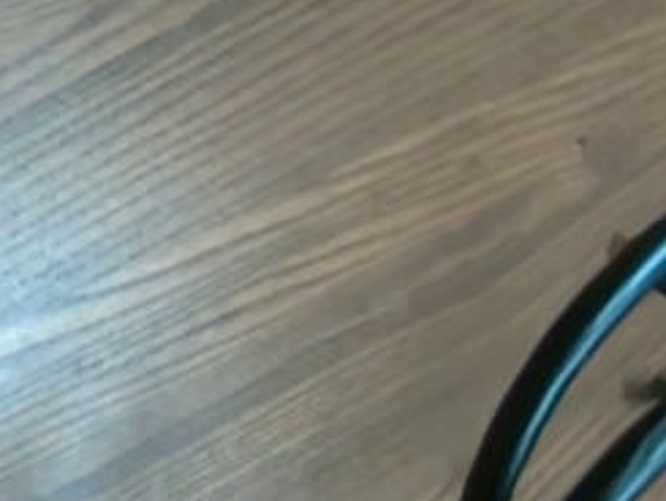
**Range to the point at [178, 12], in inches?**
The distance from the camera to the point at [178, 12] is 17 inches.

**Camera distance of the point at [281, 235], in inches?**
The point at [281, 235] has a depth from the camera of 17 inches.

**The point at [39, 314] closer than 40 inches to the lens? Yes or no?**
Yes.

